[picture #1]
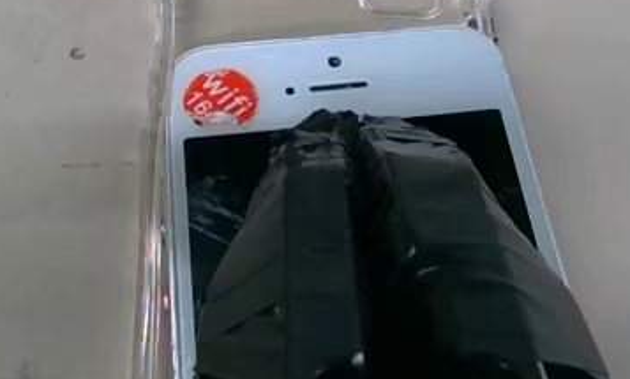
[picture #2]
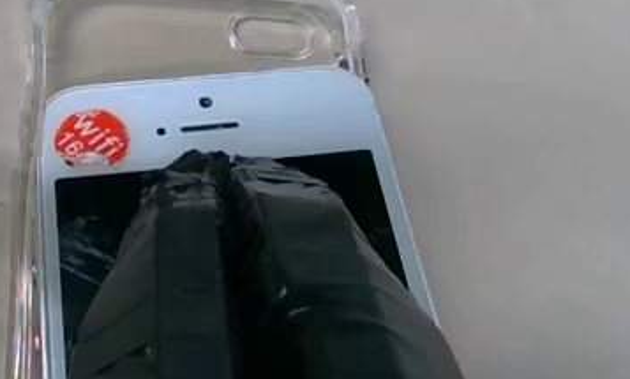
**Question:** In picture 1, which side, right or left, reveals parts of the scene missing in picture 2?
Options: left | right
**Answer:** left

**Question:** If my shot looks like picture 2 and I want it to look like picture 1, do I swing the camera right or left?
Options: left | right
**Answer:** left

